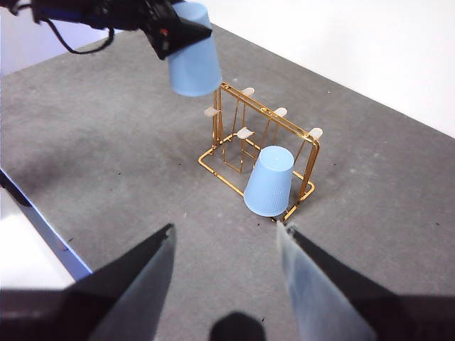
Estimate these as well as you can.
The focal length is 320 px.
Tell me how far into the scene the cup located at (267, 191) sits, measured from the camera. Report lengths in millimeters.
518 millimetres.

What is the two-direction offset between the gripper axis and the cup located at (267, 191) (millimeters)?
Right by 57 millimetres, down by 148 millimetres.

